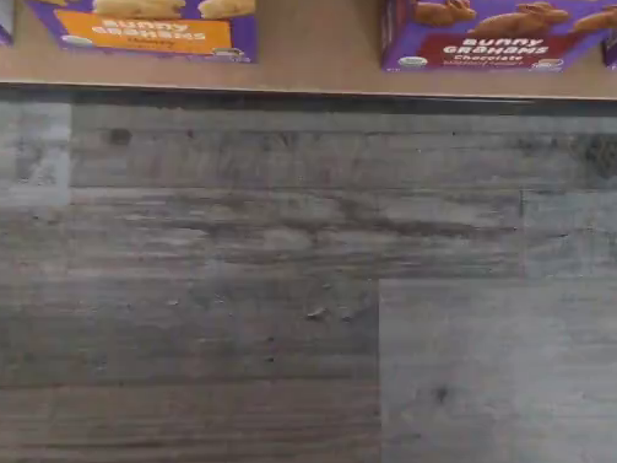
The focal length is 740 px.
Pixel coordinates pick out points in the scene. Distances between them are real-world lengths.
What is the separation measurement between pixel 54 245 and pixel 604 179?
18.06 inches

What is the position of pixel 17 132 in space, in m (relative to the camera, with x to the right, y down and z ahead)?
(-0.230, -0.078, 0.599)

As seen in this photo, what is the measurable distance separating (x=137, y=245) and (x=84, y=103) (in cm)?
12.2

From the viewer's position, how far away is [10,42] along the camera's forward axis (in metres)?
0.533

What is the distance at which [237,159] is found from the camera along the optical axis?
0.610 metres

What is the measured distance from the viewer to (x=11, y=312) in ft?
1.920

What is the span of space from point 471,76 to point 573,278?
196mm

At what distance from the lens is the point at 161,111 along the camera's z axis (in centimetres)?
60.9

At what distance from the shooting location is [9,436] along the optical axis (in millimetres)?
576

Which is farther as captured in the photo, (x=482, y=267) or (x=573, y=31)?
(x=482, y=267)

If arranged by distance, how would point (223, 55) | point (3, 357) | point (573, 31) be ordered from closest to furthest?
point (573, 31) → point (223, 55) → point (3, 357)

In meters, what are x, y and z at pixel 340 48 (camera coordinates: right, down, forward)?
(0.024, -0.136, 0.554)

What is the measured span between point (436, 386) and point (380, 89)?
24.4 cm

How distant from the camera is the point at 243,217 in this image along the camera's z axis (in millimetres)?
605

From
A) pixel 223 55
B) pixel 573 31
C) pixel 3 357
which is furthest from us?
pixel 3 357

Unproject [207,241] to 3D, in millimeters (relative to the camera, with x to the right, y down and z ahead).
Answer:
(-81, 8, 601)

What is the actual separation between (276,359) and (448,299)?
5.93 inches

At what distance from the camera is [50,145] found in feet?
1.969

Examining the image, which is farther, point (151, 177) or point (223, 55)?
point (151, 177)

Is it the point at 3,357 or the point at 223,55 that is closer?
the point at 223,55

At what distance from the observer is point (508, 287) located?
61.6 centimetres

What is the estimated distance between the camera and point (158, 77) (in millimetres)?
544

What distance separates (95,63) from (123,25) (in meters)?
0.075
